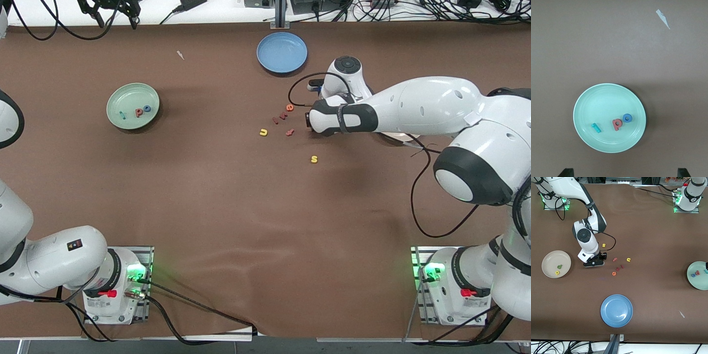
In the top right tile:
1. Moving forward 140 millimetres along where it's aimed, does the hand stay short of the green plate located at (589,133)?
Yes
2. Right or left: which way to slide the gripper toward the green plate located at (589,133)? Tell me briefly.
Left, that's it.
